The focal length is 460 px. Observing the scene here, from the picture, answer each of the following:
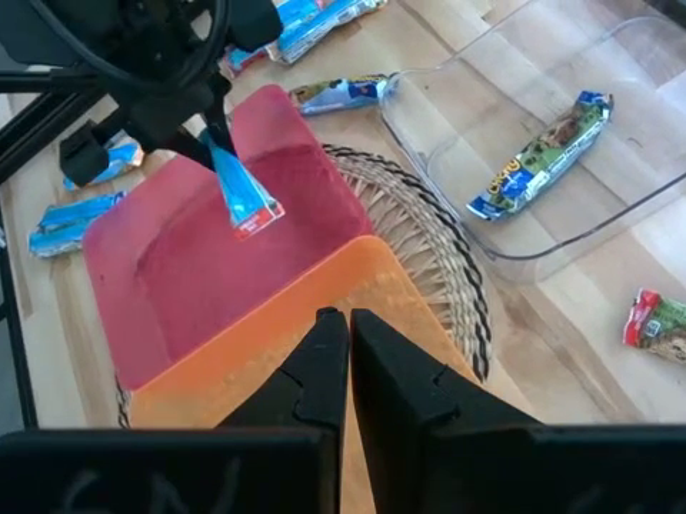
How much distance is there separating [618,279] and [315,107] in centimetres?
31.0

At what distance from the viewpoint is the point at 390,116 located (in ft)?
1.497

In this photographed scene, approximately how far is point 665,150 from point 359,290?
25.6cm

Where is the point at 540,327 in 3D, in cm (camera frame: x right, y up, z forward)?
(14.6, -5.3, 35.6)

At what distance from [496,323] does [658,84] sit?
0.228 metres

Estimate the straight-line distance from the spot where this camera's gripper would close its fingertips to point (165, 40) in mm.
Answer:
235

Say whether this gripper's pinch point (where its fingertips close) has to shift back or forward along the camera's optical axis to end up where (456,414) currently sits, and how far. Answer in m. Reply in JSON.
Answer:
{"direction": "back", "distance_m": 0.047}

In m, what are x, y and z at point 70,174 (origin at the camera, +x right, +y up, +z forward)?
(-0.188, 0.057, 0.307)

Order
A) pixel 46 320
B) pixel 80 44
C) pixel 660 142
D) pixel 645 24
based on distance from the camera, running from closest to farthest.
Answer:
pixel 80 44, pixel 660 142, pixel 645 24, pixel 46 320

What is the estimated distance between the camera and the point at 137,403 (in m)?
0.371

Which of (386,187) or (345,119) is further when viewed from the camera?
(345,119)

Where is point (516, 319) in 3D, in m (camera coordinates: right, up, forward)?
(0.131, -0.047, 0.363)

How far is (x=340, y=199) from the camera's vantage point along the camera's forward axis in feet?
1.447

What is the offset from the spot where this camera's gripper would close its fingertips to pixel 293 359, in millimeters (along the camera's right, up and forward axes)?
(-11, 1, -31)

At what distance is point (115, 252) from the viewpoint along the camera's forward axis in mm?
475

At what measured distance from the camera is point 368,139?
1.499 feet

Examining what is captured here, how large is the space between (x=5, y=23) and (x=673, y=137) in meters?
0.437

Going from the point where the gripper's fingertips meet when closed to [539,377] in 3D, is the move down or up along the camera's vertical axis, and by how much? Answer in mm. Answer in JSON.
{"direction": "down", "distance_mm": 69}

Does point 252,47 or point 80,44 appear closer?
point 80,44

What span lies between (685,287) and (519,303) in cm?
10.6

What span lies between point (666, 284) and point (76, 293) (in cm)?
57.5

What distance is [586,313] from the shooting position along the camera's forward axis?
34.9cm

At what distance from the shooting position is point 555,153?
36.6 centimetres

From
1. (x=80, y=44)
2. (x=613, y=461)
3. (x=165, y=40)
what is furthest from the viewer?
(x=165, y=40)

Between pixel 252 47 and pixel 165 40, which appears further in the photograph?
pixel 252 47

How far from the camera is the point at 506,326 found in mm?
364

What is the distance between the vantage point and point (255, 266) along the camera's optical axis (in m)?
0.452
